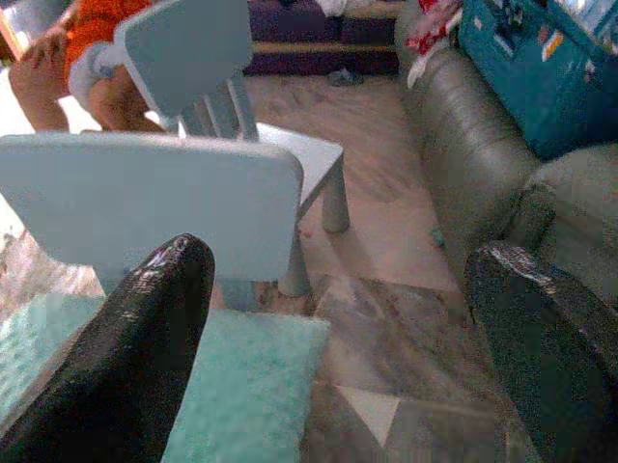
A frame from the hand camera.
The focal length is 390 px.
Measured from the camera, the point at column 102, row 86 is 101.0 cm away.
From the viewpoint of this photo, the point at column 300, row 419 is 42.4 cm away.
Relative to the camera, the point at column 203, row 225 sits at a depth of 46.8 cm.
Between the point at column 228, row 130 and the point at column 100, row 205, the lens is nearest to the point at column 100, row 205.
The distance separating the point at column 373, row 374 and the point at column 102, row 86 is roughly 97.7 cm.
